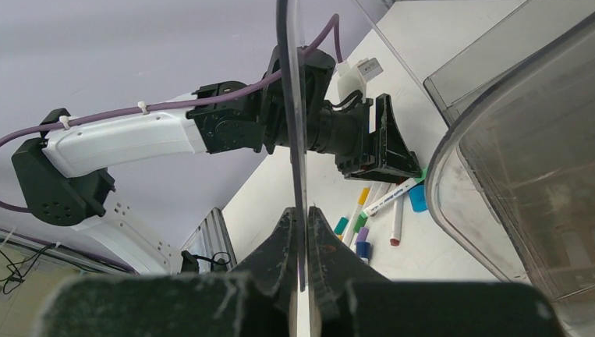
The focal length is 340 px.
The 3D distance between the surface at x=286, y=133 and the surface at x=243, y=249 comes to 16.0 inches.
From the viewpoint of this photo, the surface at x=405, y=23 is 29.7 inches away.
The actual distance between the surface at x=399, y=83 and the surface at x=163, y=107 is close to 17.6 inches.
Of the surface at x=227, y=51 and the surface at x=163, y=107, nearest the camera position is the surface at x=163, y=107.
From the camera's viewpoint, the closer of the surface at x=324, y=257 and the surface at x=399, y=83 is the surface at x=324, y=257.
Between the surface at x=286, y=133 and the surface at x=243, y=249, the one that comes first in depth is the surface at x=286, y=133.
